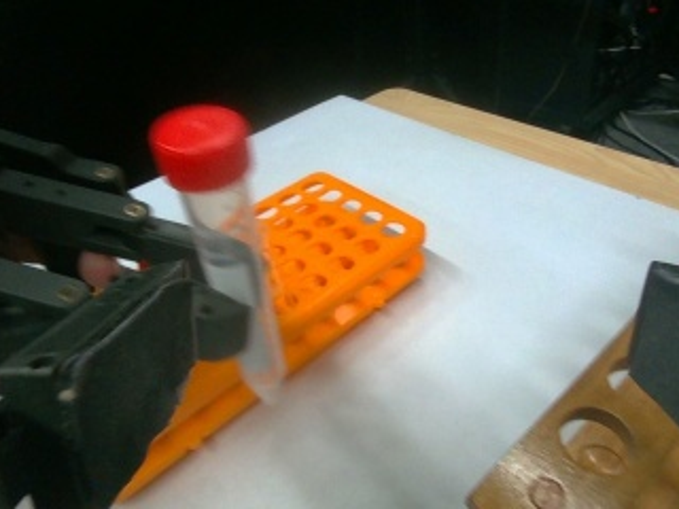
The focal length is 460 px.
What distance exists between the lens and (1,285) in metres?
0.123

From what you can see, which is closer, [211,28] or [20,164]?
[20,164]

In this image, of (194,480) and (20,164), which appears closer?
(20,164)

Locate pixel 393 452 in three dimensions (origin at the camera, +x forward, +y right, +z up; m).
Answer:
(0.243, 0.029, -0.105)

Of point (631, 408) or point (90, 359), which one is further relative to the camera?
point (631, 408)

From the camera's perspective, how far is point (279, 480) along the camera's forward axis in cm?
24.2

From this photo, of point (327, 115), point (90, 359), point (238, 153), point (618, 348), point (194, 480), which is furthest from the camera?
point (327, 115)

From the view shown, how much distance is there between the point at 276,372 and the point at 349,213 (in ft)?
0.613

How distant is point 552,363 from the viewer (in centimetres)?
26.5

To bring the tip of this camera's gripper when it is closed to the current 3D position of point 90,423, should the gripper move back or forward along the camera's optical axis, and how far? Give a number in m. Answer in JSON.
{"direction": "back", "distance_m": 0.052}

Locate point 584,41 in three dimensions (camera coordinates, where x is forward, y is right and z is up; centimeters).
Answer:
(133.0, 73.3, 63.8)

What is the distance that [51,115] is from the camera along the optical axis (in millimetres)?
873

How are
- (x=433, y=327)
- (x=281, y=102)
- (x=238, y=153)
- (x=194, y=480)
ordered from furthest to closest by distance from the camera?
1. (x=281, y=102)
2. (x=433, y=327)
3. (x=194, y=480)
4. (x=238, y=153)

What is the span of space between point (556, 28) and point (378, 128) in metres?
1.112

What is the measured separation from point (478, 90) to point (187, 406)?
1561mm

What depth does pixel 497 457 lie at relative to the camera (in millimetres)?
231

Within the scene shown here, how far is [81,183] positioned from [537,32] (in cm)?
151.6

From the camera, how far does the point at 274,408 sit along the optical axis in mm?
276

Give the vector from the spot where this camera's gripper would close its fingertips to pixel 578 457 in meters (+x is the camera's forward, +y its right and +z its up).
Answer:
(0.035, 0.063, -0.060)

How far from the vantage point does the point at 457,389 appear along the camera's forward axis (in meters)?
0.264

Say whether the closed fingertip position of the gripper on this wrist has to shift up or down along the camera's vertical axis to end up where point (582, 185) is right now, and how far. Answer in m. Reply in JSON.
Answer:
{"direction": "up", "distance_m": 0.067}

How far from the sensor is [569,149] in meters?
0.474

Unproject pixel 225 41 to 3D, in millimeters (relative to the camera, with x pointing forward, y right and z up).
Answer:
(1118, -271, 512)

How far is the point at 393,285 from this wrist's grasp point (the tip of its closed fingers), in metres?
0.199

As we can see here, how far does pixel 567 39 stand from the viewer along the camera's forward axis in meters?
1.324

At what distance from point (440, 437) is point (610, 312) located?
0.140 m

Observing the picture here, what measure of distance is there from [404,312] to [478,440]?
10.0cm
